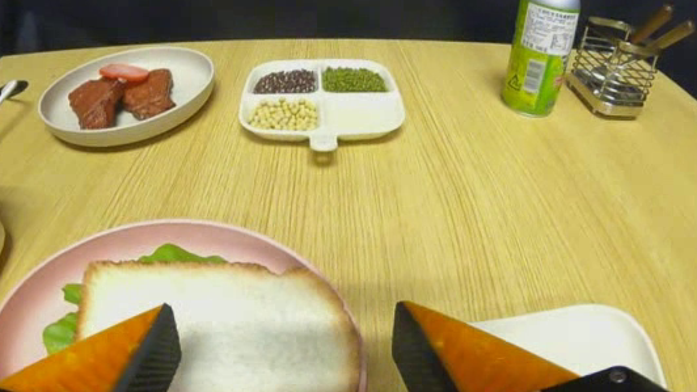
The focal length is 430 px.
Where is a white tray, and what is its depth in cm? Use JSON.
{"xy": [359, 113], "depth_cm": 42.1}
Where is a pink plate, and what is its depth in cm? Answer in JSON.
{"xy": [33, 307], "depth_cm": 20.2}
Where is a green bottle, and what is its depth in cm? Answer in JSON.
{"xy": [545, 25], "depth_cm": 35.9}
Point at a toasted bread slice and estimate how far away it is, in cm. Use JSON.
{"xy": [283, 382], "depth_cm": 16.4}
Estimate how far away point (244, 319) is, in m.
0.196
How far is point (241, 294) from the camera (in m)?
0.211
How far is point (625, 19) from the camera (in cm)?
59.0
